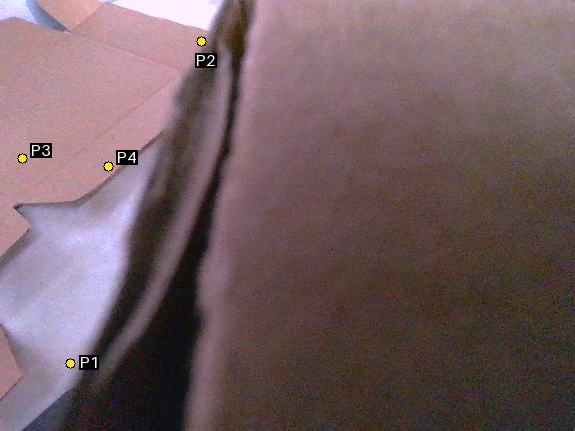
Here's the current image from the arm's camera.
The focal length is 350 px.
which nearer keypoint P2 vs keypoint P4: keypoint P4
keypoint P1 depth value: 0.16 metres
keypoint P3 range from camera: 0.24 metres
